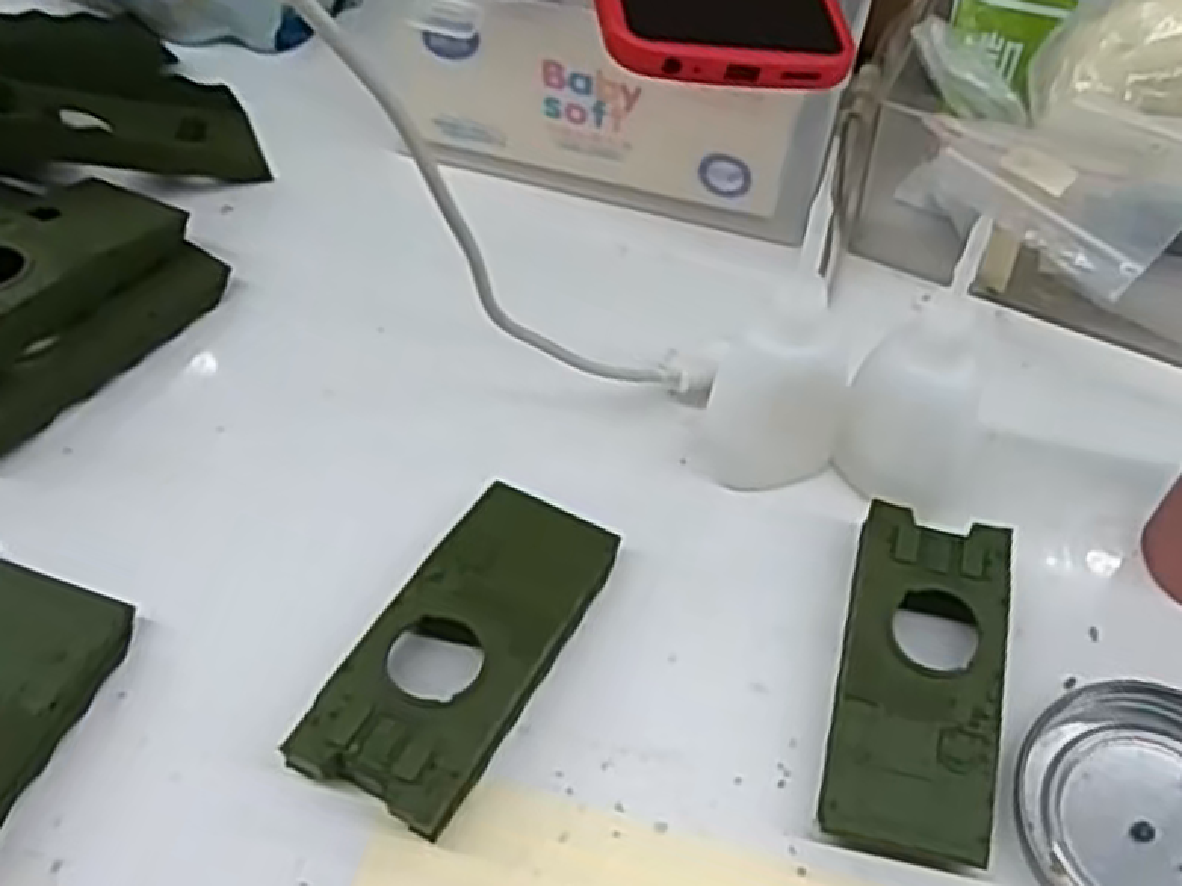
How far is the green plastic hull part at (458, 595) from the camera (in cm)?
33.9
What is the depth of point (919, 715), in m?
0.337
